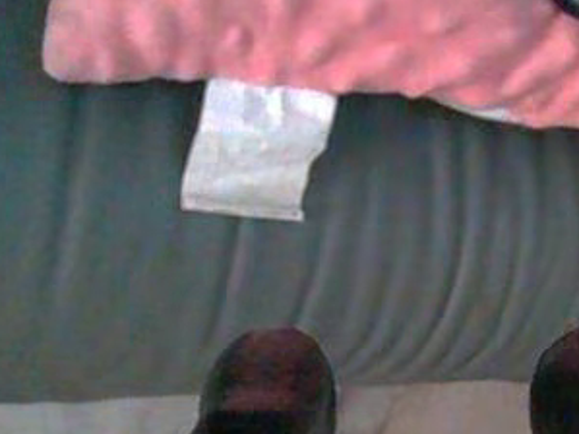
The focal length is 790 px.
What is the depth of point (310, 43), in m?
0.26
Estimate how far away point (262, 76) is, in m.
0.27
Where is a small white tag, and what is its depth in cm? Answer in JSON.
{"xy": [258, 142], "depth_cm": 27.3}
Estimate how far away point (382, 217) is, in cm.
31.3
